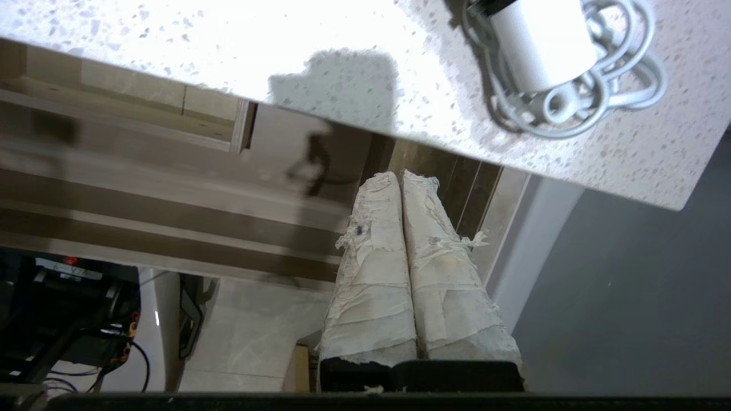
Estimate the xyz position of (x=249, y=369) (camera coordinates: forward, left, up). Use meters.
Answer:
(1.142, 0.370, -0.519)

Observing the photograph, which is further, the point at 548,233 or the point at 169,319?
the point at 169,319

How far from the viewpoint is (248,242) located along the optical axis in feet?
2.539

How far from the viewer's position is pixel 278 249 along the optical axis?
0.785 meters

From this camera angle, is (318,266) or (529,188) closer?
(529,188)

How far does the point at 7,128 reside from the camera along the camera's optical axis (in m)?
0.644

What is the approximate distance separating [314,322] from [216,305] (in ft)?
0.982

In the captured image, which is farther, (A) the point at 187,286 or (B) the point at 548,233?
(A) the point at 187,286

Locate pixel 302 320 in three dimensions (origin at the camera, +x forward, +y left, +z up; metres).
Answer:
(1.128, 0.200, -0.360)

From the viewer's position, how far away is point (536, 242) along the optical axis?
53.5cm

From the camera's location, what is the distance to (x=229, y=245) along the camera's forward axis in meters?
0.759

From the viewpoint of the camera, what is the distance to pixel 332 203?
795 millimetres

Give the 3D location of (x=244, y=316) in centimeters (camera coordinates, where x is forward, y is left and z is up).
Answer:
(108.5, 36.6, -33.5)

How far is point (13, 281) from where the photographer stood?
750mm

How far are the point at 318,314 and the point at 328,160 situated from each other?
577 mm

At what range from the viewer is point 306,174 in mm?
766

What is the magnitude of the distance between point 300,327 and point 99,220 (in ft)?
2.092

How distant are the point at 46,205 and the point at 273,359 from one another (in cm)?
73.8

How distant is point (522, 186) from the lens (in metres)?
0.513

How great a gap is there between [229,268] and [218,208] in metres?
0.140

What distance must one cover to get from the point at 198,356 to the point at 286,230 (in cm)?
62.7
